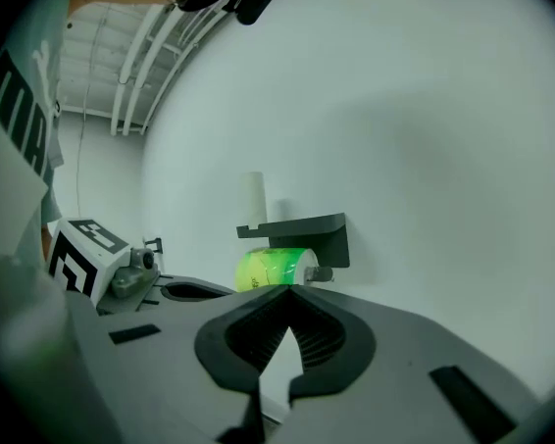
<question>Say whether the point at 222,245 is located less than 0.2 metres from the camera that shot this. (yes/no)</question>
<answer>no</answer>
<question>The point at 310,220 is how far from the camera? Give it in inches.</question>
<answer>It's about 6.7 inches away.</answer>
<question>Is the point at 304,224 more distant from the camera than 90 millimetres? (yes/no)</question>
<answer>yes</answer>
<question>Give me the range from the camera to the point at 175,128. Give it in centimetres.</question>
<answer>I'd estimate 67.0 centimetres.</answer>
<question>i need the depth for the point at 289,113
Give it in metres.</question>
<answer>It's about 0.261 metres away.</answer>
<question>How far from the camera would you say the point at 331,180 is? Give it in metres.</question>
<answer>0.232 metres or so.</answer>
